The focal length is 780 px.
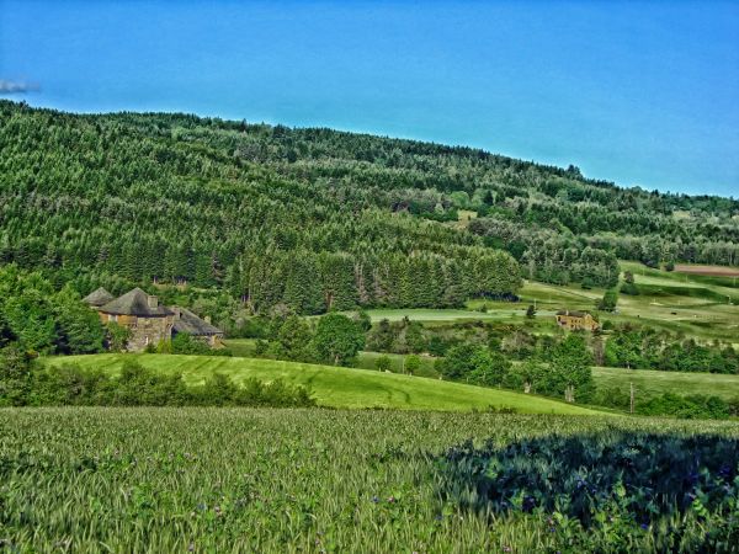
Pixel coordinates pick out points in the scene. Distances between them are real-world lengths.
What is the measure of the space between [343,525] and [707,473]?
3.96m

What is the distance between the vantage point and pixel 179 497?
897 centimetres

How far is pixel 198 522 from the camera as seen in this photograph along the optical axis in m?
7.92

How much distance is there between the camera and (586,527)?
785 centimetres

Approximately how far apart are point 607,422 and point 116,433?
1669 centimetres

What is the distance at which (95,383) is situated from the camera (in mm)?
56062

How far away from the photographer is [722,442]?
1468 cm

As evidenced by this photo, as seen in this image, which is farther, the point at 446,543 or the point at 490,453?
the point at 490,453

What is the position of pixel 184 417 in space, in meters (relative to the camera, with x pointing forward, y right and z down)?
(27.39, -6.48, 4.93)

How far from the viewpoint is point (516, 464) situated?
10.9 meters

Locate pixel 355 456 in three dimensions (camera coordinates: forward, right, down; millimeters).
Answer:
(13914, -252, 3182)

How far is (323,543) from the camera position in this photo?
6953 mm

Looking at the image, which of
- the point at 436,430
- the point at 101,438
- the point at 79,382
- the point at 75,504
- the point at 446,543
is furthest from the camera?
the point at 79,382

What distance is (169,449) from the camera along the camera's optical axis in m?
14.8

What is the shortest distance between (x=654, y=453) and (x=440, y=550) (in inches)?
263

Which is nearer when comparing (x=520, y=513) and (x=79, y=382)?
(x=520, y=513)

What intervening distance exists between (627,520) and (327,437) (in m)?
11.5

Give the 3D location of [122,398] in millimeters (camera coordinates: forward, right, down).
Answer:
(52938, -16683, 8196)

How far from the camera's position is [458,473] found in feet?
35.0

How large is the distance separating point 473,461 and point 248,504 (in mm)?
3776

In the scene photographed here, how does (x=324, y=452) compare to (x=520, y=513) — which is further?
(x=324, y=452)

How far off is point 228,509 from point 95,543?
59.8 inches

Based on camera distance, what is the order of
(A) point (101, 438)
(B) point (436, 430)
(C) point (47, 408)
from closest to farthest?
(A) point (101, 438), (B) point (436, 430), (C) point (47, 408)
